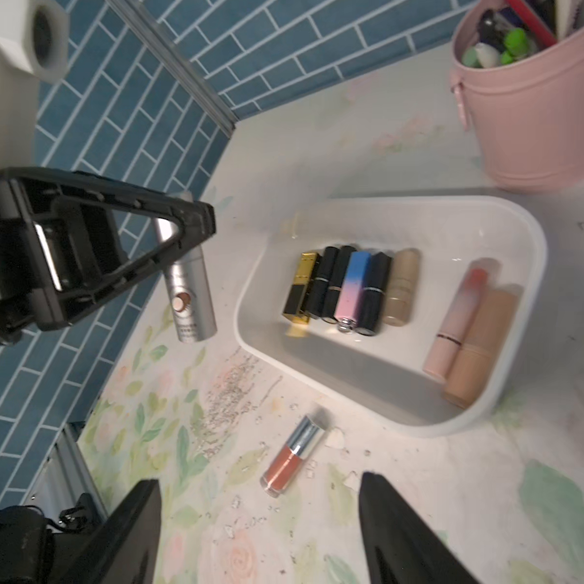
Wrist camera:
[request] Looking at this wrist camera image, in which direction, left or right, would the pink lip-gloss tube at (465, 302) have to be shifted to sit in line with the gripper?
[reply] Left
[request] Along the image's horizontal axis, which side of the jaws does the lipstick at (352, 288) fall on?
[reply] Right
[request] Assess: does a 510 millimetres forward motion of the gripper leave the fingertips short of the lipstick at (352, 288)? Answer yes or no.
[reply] No
